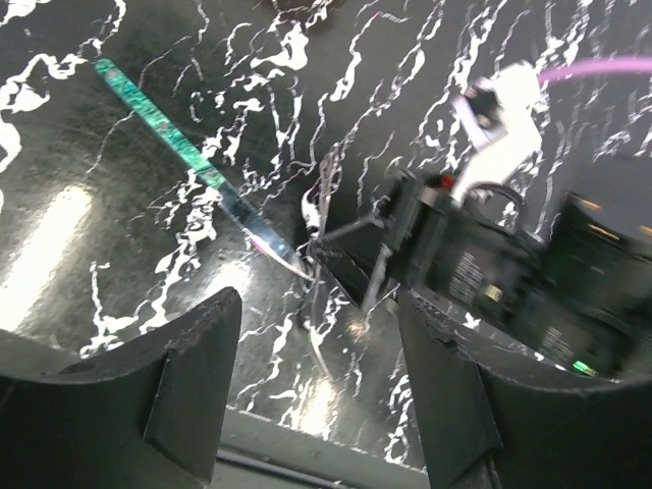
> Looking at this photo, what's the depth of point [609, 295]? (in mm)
About 171 mm from the camera.
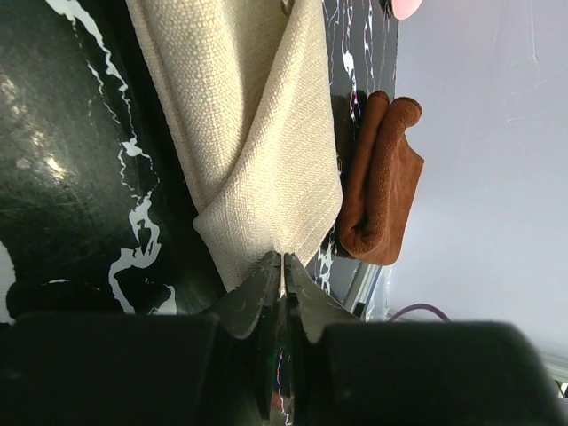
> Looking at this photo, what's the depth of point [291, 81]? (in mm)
About 116 mm from the camera.
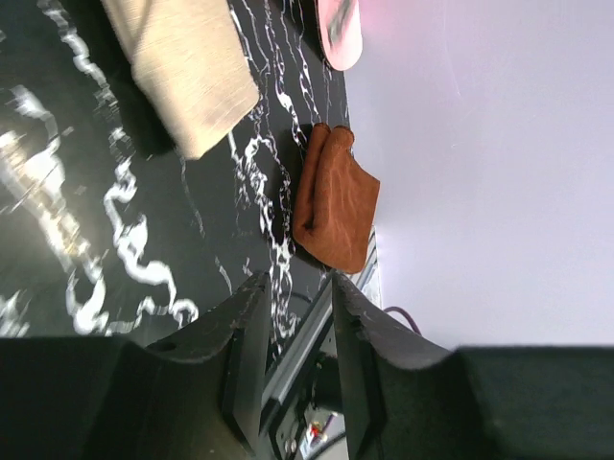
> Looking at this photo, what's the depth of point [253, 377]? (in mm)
About 110 mm from the camera.
